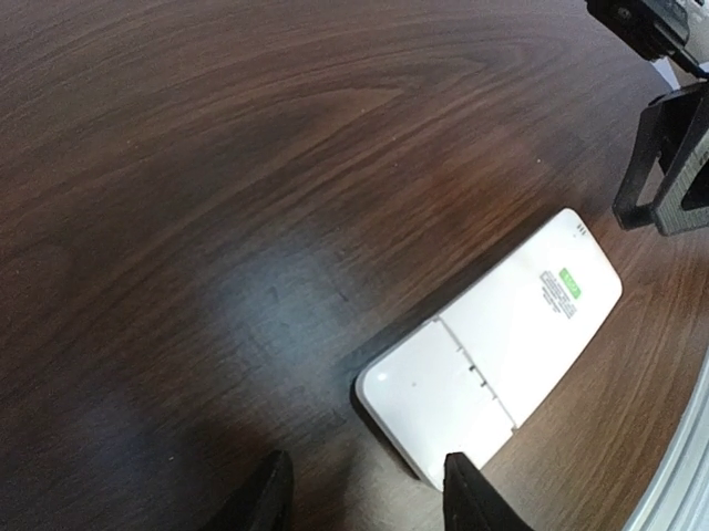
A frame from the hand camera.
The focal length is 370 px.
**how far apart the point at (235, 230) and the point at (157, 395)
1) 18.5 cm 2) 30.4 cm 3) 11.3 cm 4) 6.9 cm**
4

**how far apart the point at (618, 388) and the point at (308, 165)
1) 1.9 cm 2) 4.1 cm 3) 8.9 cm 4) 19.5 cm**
4

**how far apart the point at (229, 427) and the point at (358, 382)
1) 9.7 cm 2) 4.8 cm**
2

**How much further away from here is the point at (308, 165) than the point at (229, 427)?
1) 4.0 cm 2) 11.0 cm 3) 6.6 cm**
1

